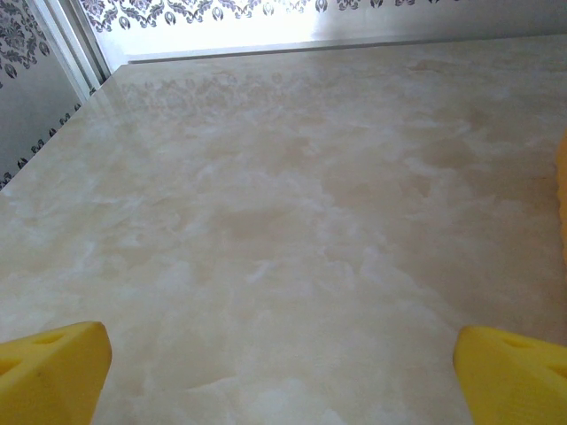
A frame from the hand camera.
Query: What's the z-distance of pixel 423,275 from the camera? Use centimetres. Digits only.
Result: 18.3
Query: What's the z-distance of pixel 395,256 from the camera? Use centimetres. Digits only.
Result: 19.4
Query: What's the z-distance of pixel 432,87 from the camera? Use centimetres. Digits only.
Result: 31.5
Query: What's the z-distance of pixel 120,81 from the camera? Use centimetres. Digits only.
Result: 40.6
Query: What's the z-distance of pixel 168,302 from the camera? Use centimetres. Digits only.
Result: 19.0
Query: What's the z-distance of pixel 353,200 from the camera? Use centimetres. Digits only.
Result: 22.8
